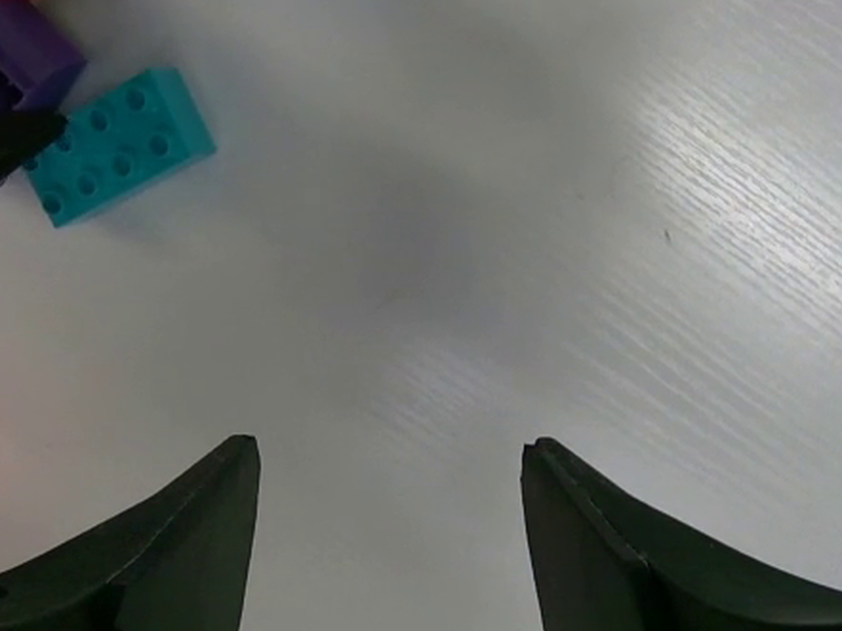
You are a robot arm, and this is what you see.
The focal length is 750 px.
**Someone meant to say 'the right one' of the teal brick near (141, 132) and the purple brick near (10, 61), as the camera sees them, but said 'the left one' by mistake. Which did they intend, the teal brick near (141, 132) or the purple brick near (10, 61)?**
the teal brick

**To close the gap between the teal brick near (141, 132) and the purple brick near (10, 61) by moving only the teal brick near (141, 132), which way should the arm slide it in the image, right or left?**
left

